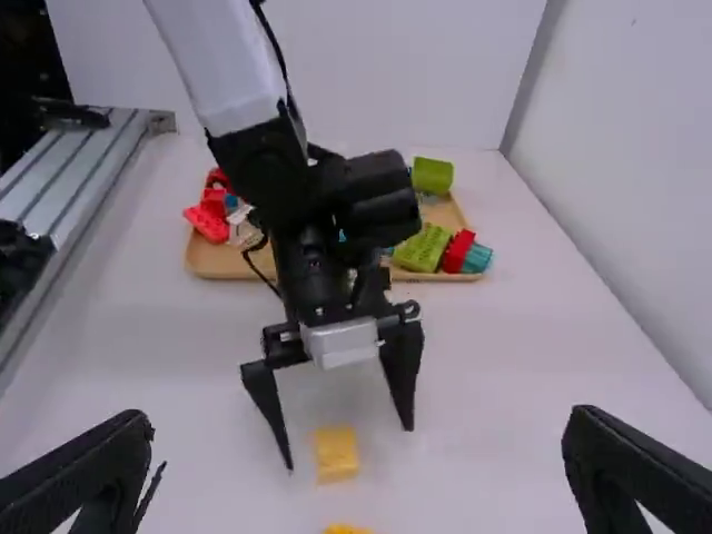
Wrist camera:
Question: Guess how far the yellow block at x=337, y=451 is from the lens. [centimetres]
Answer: The yellow block at x=337, y=451 lies at roughly 35.0 centimetres from the camera.

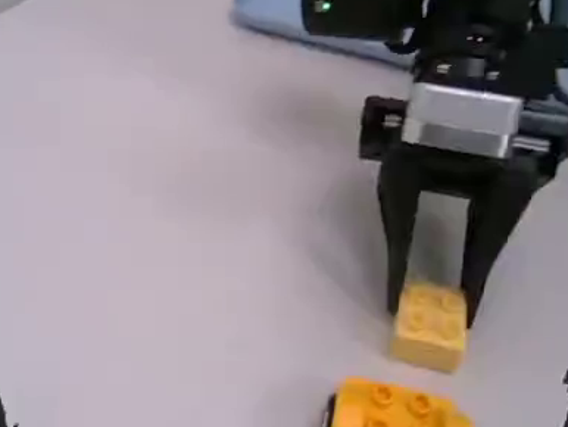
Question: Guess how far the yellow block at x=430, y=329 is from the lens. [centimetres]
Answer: The yellow block at x=430, y=329 lies at roughly 27.8 centimetres from the camera.

